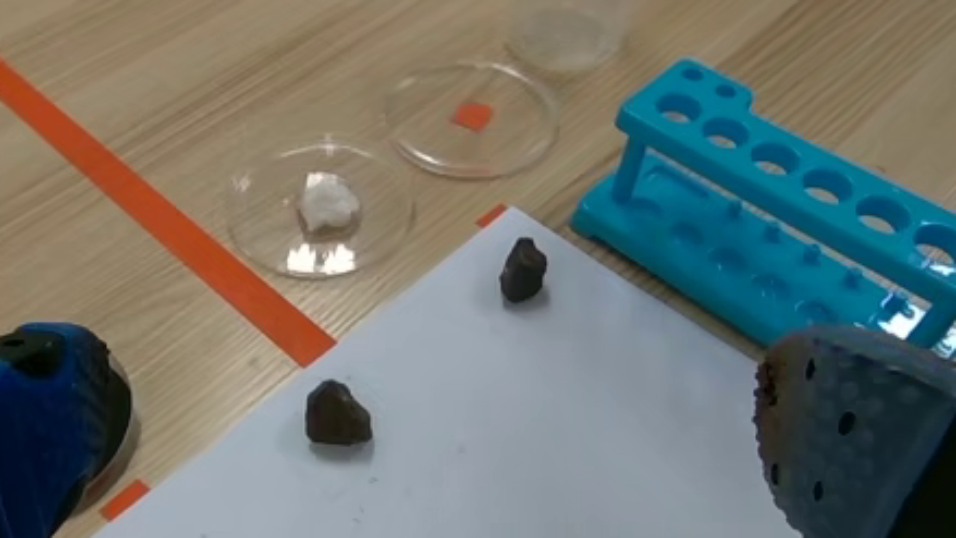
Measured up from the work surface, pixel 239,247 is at 0.0 cm.
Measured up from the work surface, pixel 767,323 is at 1.8 cm.
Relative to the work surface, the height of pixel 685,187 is 1.5 cm.
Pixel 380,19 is 0.0 cm above the work surface.
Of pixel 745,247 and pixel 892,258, pixel 892,258 is higher.
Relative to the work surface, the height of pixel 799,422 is 21.7 cm.
